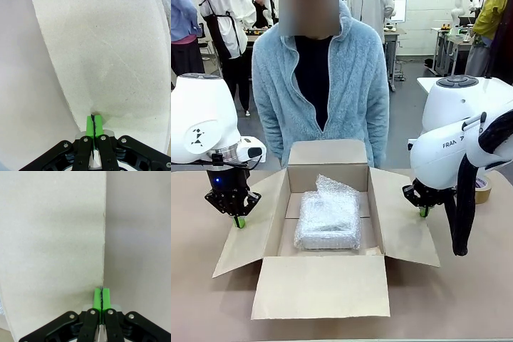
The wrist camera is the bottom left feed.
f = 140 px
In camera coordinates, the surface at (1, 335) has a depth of 10 inches.
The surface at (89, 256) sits 5 inches from the camera.
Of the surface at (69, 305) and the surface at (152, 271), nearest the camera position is the surface at (69, 305).
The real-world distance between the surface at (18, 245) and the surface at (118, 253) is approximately 6 inches.
